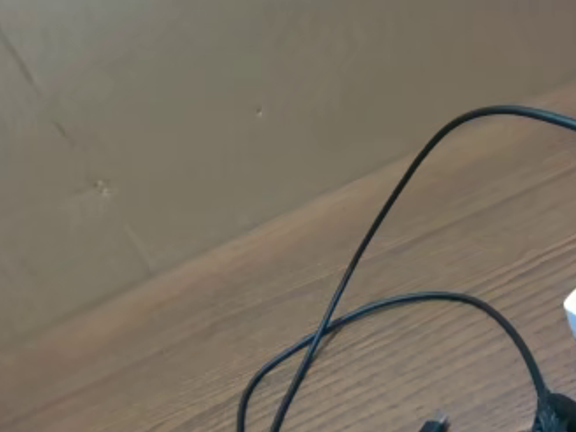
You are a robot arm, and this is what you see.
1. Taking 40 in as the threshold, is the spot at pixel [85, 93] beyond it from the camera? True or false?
false
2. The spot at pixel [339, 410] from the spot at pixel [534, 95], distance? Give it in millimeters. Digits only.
434
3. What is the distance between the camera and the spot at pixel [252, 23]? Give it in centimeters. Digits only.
57.4
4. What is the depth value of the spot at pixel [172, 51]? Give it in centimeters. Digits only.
57.6
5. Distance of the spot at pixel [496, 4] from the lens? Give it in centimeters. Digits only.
59.2
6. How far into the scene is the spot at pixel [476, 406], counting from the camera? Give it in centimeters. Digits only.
32.1
